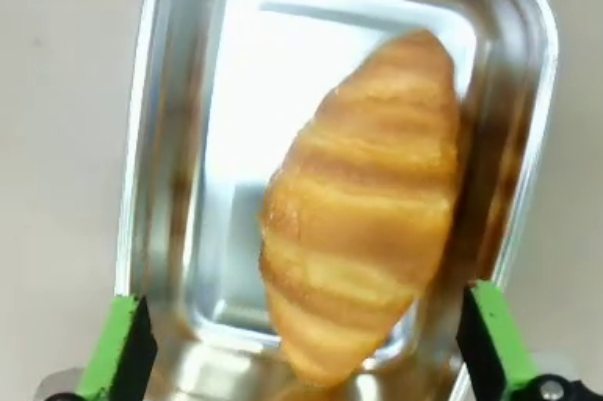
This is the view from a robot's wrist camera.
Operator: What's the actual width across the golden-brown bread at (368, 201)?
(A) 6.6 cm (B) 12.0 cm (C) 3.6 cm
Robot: A
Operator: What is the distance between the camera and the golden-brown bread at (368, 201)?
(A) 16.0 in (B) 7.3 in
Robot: B
